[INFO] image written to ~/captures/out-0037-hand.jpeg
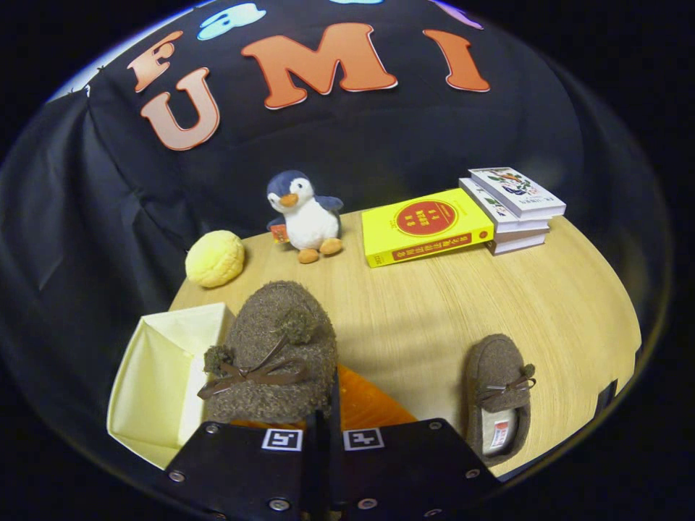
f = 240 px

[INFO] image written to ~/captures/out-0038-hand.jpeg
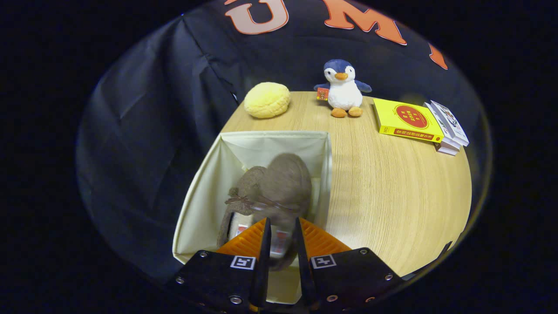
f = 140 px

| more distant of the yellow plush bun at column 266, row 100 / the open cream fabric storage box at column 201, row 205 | yellow plush bun |
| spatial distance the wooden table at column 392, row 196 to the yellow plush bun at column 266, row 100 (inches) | 19.0 |
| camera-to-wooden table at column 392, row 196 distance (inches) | 10.7 |
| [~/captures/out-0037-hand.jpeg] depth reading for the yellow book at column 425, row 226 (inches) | 18.3 |
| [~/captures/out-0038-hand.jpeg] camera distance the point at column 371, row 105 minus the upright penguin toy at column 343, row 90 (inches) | 3.1 |
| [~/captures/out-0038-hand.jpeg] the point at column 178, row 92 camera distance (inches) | 21.7 |
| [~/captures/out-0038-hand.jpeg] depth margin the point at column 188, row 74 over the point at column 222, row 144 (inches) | 9.9 |
